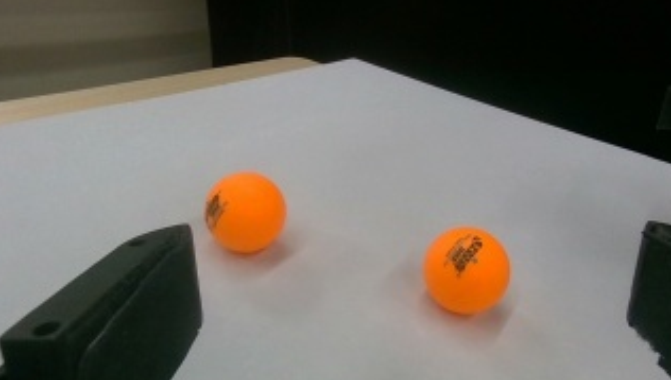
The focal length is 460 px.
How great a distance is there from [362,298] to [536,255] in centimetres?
11.5

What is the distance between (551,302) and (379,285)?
0.09m

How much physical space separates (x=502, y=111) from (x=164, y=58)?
1388 millimetres

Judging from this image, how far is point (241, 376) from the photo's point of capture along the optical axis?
173mm

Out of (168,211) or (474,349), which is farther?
(168,211)

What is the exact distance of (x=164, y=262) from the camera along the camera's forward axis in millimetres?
73

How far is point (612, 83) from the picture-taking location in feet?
2.37

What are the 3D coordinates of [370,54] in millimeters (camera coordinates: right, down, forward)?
(87, -328, 1123)

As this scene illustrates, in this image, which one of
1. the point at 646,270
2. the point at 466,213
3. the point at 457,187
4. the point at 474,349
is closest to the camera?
the point at 646,270

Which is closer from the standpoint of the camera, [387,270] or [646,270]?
[646,270]

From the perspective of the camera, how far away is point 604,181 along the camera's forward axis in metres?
0.36

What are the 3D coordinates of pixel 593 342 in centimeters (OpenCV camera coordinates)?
(12.2, 7.2, 20.5)

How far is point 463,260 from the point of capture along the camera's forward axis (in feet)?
0.63

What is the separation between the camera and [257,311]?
204 millimetres

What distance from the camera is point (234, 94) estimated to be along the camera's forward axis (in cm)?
43.5

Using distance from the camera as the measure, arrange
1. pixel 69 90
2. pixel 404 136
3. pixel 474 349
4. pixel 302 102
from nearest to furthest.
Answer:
pixel 474 349 < pixel 404 136 < pixel 302 102 < pixel 69 90

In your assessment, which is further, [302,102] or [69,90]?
[69,90]

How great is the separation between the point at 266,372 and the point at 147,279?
0.12 meters

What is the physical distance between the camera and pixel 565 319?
0.22 metres

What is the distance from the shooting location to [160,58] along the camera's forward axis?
1582mm

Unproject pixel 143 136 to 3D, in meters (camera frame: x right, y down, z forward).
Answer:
(-0.137, -0.038, 0.340)

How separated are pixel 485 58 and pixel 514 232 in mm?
694
